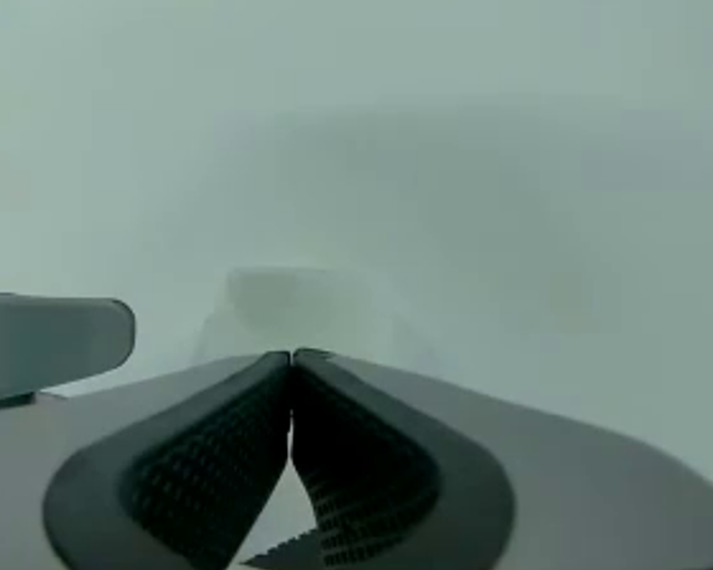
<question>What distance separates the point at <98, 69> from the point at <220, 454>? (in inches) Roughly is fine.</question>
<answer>17 inches</answer>
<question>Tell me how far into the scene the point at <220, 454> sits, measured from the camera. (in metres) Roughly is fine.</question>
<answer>0.08 metres</answer>
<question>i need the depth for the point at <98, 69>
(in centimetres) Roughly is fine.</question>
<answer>32 centimetres</answer>
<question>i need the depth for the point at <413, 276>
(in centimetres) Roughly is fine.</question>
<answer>25 centimetres</answer>
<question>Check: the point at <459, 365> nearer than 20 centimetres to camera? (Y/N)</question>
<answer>N</answer>
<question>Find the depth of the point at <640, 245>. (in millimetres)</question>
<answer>233 millimetres</answer>
